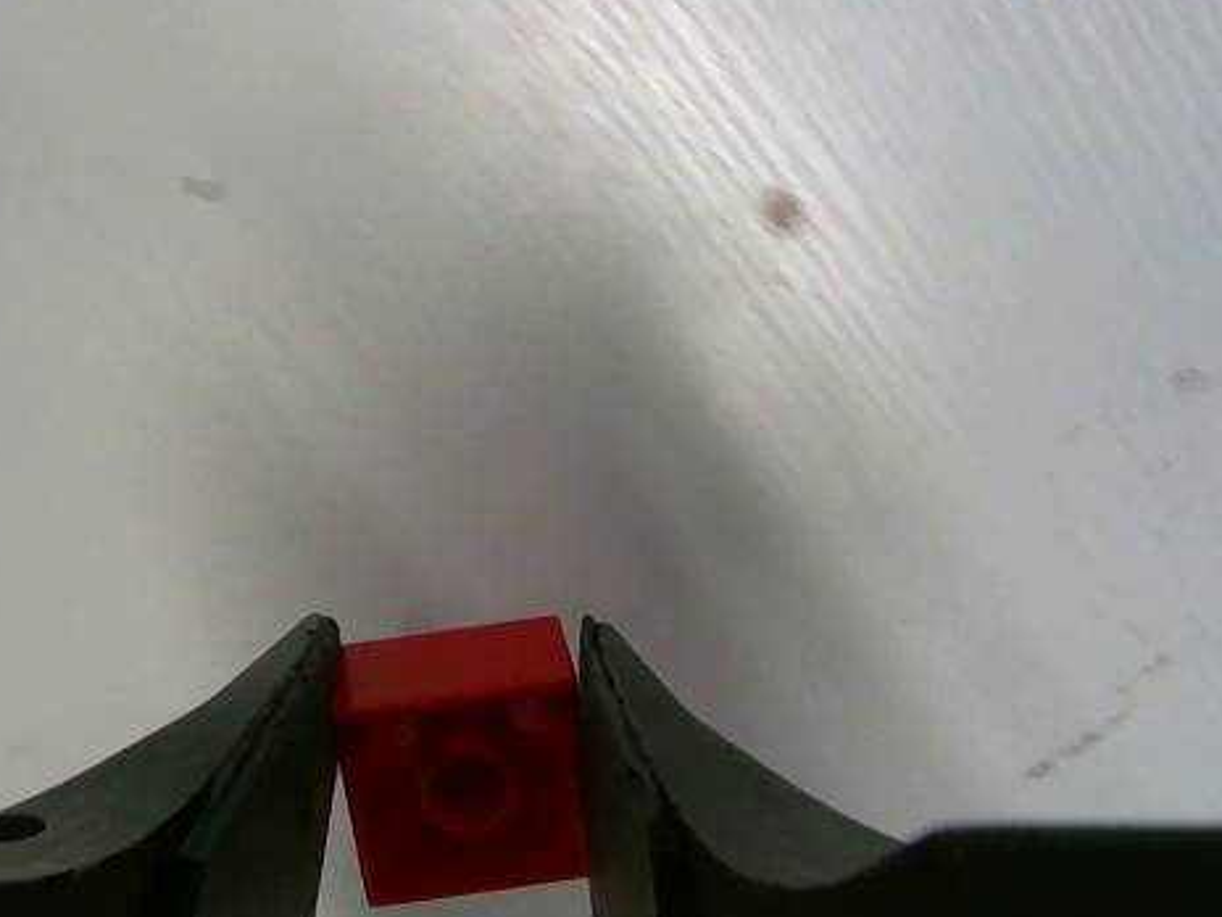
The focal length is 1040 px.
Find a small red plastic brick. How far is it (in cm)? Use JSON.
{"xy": [456, 723], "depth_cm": 13.2}
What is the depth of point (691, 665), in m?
0.19
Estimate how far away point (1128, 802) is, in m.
0.19
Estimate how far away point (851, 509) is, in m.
0.18
